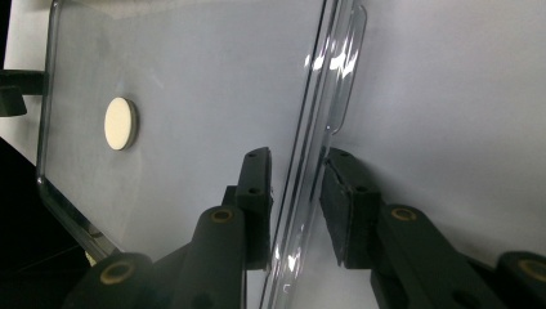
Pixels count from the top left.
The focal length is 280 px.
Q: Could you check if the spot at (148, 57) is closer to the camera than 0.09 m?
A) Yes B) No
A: B
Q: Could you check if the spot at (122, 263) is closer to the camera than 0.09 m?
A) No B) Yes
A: B
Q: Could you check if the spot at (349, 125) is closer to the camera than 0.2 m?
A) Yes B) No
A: A
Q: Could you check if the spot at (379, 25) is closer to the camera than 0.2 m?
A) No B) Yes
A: B
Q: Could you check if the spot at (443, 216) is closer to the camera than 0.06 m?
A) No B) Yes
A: A
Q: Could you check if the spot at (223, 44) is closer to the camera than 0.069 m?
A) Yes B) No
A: B
